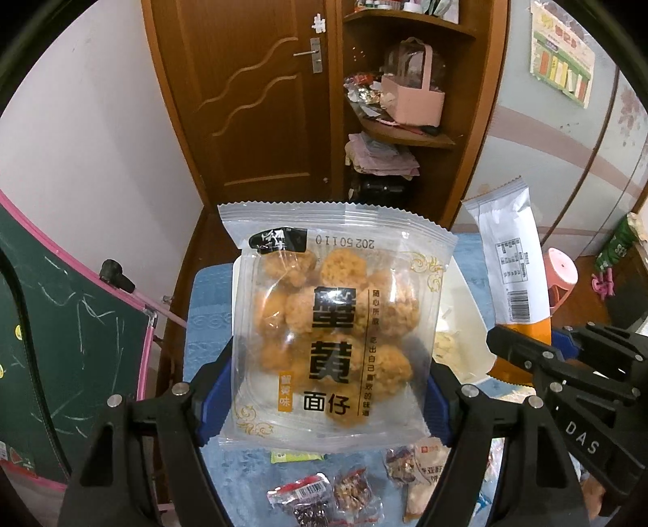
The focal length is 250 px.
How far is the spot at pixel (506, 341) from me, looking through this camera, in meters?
0.114
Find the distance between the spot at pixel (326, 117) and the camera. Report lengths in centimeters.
112.7
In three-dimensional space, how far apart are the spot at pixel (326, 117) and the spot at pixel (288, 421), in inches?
53.9
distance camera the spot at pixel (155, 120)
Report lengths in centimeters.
84.8
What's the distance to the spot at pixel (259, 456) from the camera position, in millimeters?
268
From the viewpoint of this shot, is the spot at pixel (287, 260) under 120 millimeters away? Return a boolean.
True
